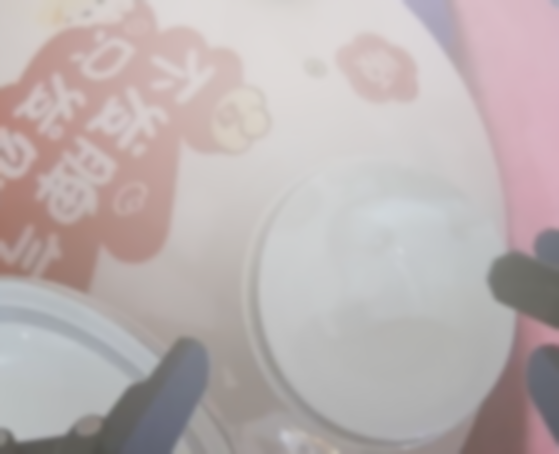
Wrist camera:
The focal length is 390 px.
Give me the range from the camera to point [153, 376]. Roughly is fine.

It's roughly 9 centimeters from the lens.

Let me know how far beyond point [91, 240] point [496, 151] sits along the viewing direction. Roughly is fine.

I'd say 31 centimeters.

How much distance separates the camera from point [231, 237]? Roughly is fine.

Roughly 22 centimeters.

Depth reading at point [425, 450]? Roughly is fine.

Approximately 20 centimeters.

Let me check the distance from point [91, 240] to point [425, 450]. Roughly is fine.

Just about 23 centimeters.

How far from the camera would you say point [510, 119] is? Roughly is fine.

It's 54 centimeters away.

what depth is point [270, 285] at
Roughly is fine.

It's about 14 centimeters away.

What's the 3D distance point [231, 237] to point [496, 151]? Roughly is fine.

Estimated: 47 centimeters.

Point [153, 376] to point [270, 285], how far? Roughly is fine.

Close to 6 centimeters.

